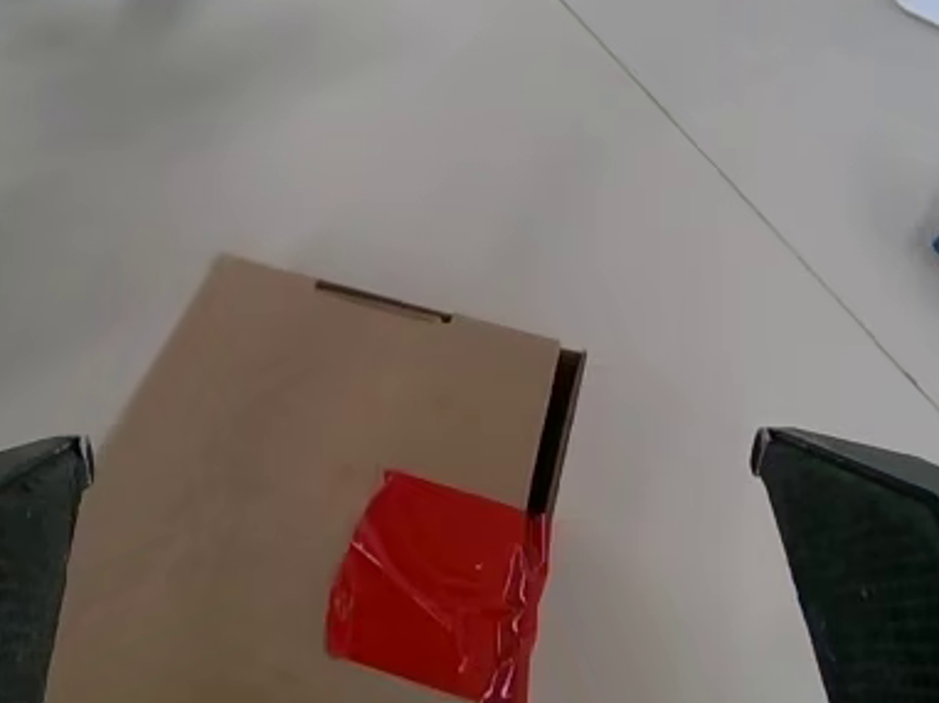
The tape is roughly 39 mm across.
